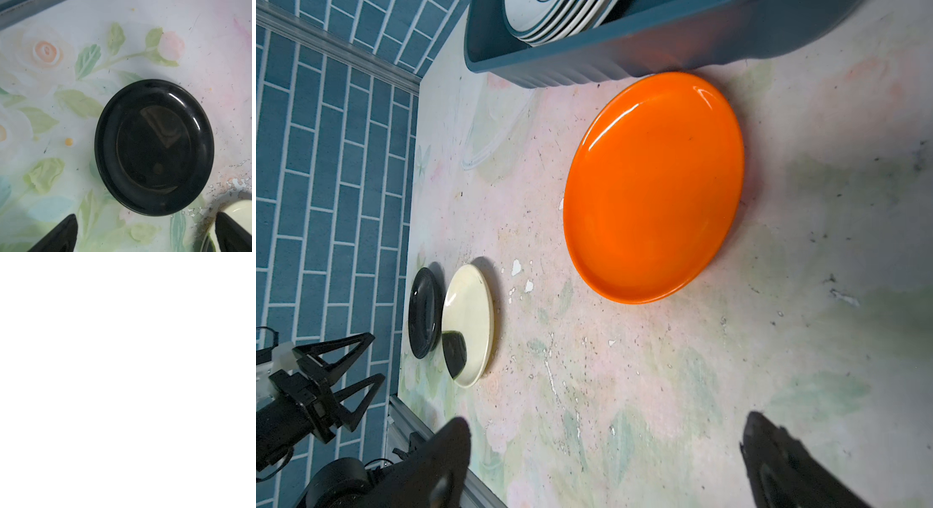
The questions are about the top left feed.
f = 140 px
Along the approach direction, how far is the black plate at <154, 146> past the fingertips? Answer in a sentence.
To be level with the black plate at <154, 146>, the gripper must still advance 0.095 m.
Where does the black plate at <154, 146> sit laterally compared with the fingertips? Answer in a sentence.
The TCP must translate sideways to align with the black plate at <154, 146>, by 0.013 m to the right.
